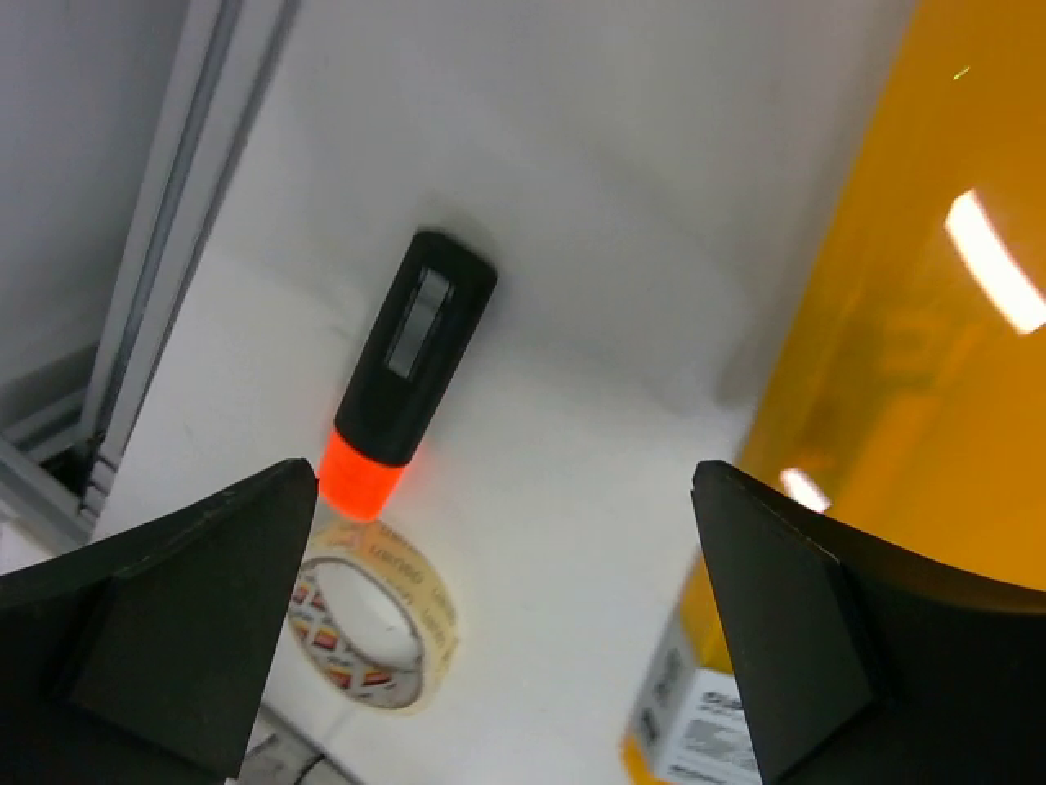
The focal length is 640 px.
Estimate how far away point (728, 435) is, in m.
0.161
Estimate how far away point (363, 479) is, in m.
0.203
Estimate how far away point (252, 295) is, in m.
0.203
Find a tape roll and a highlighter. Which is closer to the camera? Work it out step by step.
Tape roll: pixel (371, 548), depth ≈ 22.9 cm
Highlighter: pixel (442, 287), depth ≈ 15.8 cm
Compare the depths: 15.8 < 22.9
Answer: highlighter
